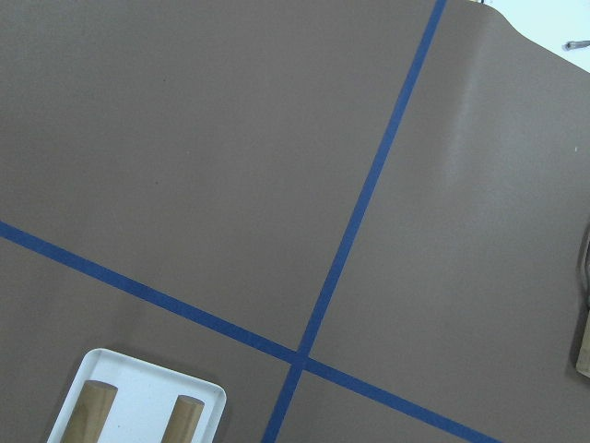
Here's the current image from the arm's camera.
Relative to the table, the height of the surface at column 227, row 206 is 0.00 meters.
